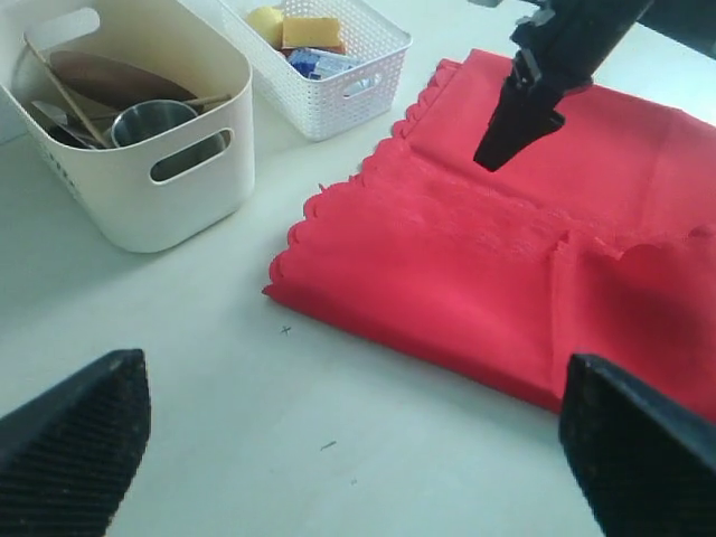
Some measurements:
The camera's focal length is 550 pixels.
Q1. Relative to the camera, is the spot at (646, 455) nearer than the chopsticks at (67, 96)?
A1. yes

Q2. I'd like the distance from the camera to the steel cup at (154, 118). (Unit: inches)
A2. 20.2

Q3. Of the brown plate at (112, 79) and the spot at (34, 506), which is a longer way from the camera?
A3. brown plate at (112, 79)

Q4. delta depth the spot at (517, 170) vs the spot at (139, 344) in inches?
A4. 5.9

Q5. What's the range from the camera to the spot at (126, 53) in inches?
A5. 23.9

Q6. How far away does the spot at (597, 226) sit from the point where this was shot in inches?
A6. 22.5

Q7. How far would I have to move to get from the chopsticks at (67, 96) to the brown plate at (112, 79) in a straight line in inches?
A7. 2.3

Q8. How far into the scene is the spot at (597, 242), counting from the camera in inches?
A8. 21.8

